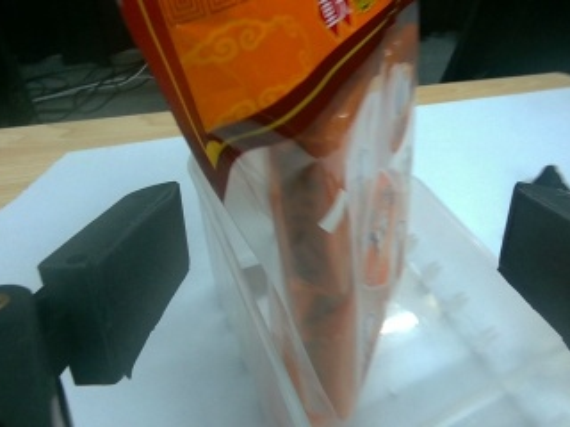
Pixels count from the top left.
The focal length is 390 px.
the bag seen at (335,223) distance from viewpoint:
92 mm
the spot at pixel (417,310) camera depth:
233 mm
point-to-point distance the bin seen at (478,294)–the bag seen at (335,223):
155 mm
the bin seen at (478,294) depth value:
206 mm
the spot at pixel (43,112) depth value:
1527 mm
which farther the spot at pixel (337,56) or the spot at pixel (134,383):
the spot at pixel (134,383)
